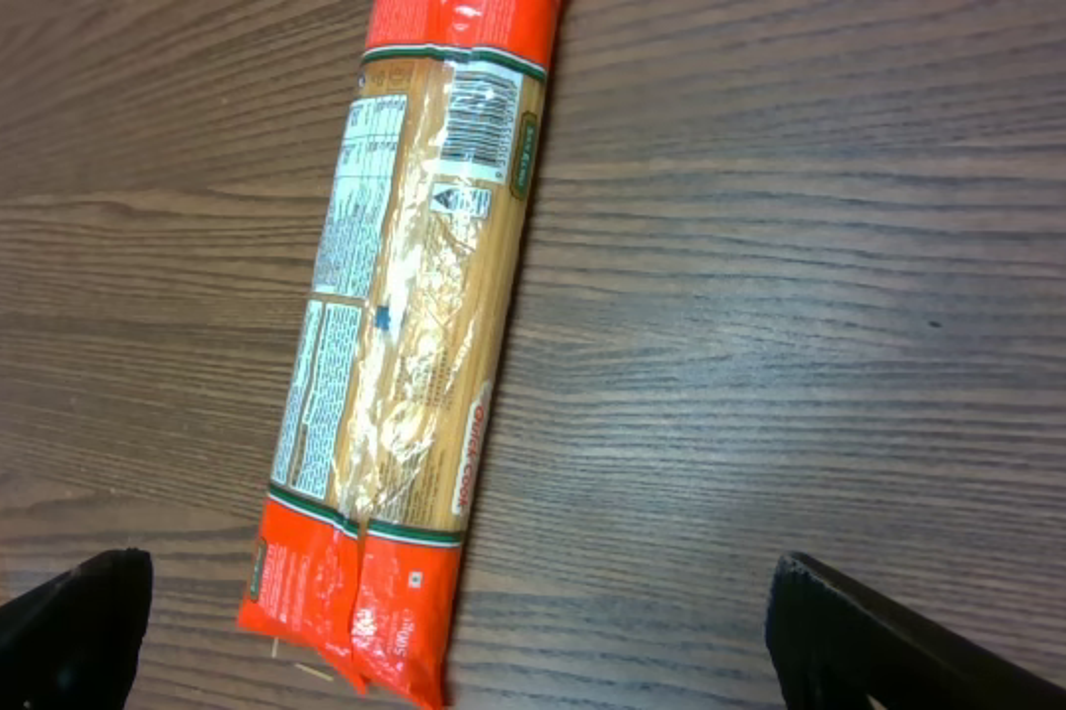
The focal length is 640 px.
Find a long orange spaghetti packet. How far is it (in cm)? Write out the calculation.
Position in the image: (411, 338)
Edge pixels: (305, 323), (499, 356)
Span in pixels = √((499 - 305)² + (356 - 323)²) = 197 px
True span ≈ 7.9 cm
Distance from the camera = focal length × true span / span in pixels = 640 × 7.9 / 197 = 25.7 cm
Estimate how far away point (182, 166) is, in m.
0.34
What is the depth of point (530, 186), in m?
0.25
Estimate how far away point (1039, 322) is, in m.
0.20
